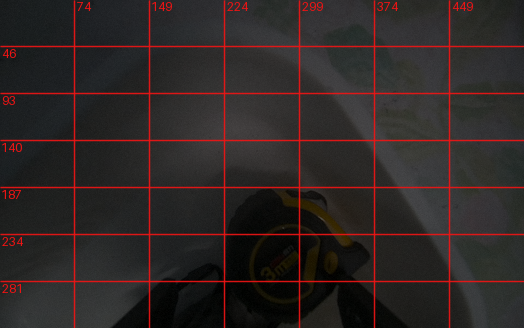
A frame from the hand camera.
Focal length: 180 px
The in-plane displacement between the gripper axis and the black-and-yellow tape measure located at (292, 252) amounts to 1.7 cm to the right and 1.9 cm up.
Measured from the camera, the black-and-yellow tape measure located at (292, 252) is 8.6 cm away.
